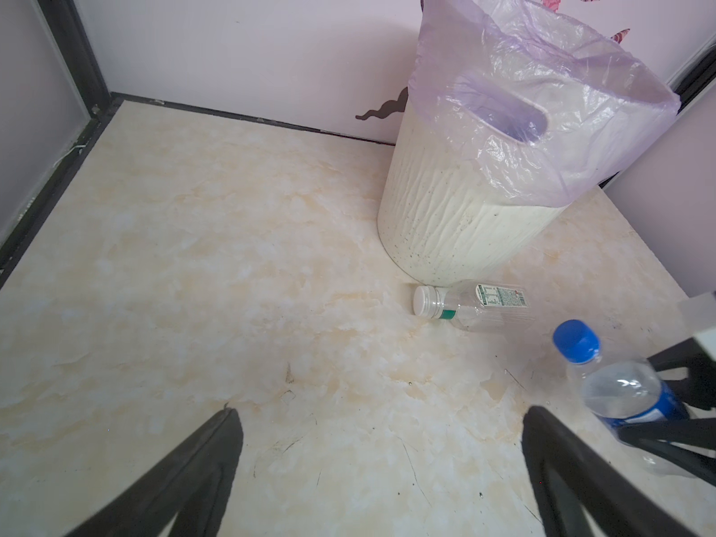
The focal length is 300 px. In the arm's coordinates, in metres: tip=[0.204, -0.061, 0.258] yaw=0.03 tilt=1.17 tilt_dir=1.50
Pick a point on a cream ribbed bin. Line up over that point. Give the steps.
Cream ribbed bin: pixel (455, 218)
Where the gripper would land: (313, 492)
Error right in the picture ≈ 0.123 m
Error up in the picture ≈ 0.231 m
Picture right, in the arm's axes = (cos(yaw), sin(yaw)) = (cos(0.03), sin(0.03)) = (1.000, 0.030)
Picture up, in the arm's axes = (-sin(yaw), cos(yaw)) = (-0.030, 1.000)
Move = error right · picture right + error up · picture up = 0.123 · (1.000, 0.030) + 0.231 · (-0.030, 1.000) = (0.116, 0.235) m
New position = tip + move = (0.204, -0.061) + (0.116, 0.235) = (0.320, 0.174) m
Distance to move = √(0.116² + 0.235²) = 0.262 m
Lined up already (within 0.02 m)? 0.262 ≥ 0.02, so no
